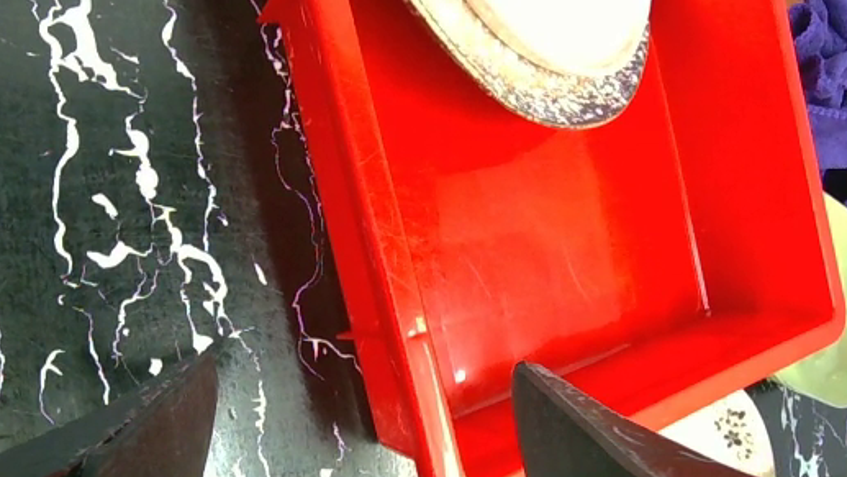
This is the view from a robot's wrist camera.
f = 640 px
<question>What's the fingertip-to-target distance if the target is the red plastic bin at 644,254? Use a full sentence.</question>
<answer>The straight-line distance between the gripper tips and the red plastic bin at 644,254 is 302 mm.</answer>
